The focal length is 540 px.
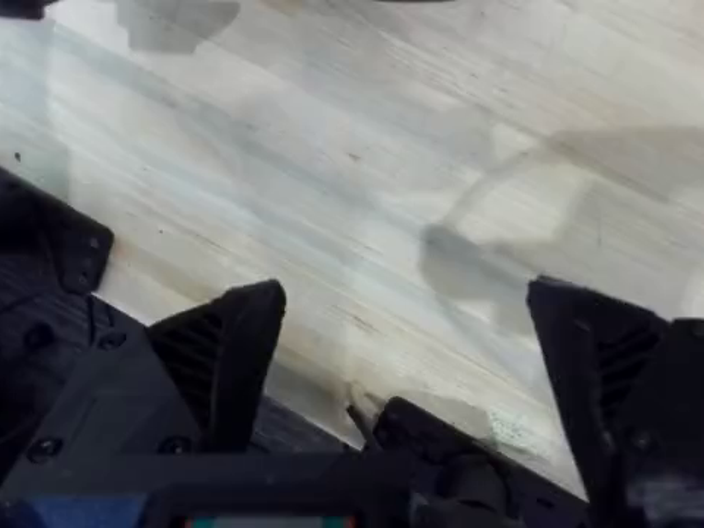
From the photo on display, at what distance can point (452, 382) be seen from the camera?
45.0cm

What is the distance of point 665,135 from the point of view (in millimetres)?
360

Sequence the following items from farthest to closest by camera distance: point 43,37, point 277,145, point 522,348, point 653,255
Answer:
point 43,37 → point 277,145 → point 522,348 → point 653,255

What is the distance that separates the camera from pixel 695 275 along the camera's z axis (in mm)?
373

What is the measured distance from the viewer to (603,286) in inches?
15.58

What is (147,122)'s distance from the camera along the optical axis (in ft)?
1.59

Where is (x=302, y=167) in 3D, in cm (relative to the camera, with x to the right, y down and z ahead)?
(-4.0, -8.0, 45.1)

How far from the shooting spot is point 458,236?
42.3 cm

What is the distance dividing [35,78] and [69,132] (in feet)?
0.18

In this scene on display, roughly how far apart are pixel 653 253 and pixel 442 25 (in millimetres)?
231

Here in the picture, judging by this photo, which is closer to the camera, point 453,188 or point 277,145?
point 453,188

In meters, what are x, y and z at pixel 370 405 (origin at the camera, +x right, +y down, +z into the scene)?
(0.017, 0.126, 0.480)

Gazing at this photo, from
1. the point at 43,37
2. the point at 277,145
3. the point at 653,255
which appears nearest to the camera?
the point at 653,255

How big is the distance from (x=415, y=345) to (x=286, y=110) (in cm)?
22.3

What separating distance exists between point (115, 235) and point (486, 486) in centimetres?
39.7

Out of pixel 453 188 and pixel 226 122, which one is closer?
pixel 453 188

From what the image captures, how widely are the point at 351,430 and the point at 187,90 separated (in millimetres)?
330

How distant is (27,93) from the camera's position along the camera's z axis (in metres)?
0.52

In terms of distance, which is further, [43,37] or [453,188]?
[43,37]

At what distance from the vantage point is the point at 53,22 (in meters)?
0.49

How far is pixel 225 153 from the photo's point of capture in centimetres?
47.0

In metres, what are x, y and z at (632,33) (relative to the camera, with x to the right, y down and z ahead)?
(0.194, -0.161, 0.353)

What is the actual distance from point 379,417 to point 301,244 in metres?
0.17
